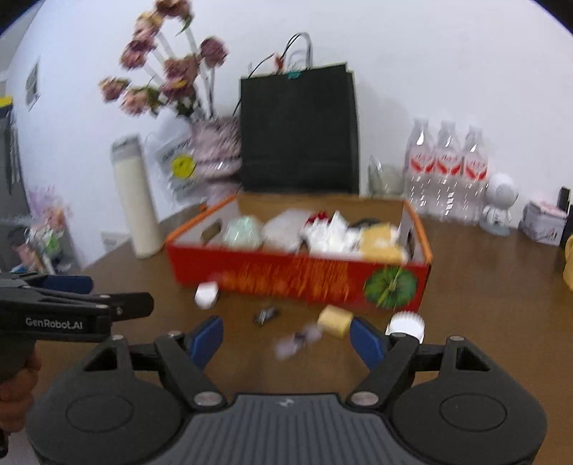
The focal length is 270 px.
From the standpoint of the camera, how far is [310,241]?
36.1cm

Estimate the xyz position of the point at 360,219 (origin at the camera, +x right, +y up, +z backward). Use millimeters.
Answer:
(128, 67, -458)

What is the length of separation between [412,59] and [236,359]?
639mm

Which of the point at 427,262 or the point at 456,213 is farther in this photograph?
the point at 456,213

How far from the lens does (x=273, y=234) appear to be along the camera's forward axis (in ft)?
1.416

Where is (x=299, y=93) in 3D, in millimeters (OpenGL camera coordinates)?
(24, 327, -457)

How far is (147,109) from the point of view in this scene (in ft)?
1.580

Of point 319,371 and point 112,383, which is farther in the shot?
point 319,371

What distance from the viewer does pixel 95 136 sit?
853mm

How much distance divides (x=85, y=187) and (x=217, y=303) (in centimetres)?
126.8

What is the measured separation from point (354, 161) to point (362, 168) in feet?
0.338

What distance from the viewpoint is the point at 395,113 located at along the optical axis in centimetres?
49.0

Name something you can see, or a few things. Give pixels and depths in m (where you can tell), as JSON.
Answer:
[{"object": "red-and-orange cardboard box", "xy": [297, 272], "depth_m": 0.285}, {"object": "glass", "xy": [385, 177]}, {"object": "tan block", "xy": [334, 321], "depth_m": 0.265}, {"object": "white cube", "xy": [207, 295], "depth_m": 0.319}, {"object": "white paper cup", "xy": [406, 323], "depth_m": 0.241}]

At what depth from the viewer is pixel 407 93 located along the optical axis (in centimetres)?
45.5

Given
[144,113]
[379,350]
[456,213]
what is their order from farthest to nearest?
1. [144,113]
2. [456,213]
3. [379,350]

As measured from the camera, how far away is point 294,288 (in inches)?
11.72

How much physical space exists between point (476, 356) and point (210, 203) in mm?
662

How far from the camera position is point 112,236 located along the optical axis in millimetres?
1094
